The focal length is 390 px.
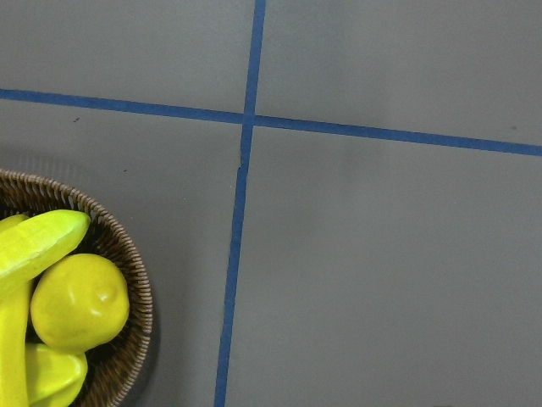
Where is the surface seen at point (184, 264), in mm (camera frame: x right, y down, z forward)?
(-82, 58, 364)

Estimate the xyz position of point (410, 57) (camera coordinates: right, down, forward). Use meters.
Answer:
(0.132, -0.138, 0.374)

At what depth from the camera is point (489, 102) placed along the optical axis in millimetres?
377

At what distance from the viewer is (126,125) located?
14.28 inches

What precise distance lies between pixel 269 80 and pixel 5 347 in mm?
299

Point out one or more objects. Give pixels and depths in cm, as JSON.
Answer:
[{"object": "plump yellow pear-shaped fruit", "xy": [81, 303], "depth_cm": 28.7}]

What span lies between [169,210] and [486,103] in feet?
1.046

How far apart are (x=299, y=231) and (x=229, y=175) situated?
84 millimetres

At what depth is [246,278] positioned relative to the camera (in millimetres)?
367

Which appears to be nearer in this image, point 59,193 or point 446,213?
point 59,193

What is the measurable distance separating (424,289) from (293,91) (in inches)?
8.90

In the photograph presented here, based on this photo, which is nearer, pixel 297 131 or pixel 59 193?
pixel 59 193

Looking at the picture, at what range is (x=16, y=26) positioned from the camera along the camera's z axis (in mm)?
359

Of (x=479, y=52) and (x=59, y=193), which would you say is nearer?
(x=59, y=193)

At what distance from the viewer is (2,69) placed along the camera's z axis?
35.8cm

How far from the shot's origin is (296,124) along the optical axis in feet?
1.212

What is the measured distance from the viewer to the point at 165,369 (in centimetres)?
36.1

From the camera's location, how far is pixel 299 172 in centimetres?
36.9
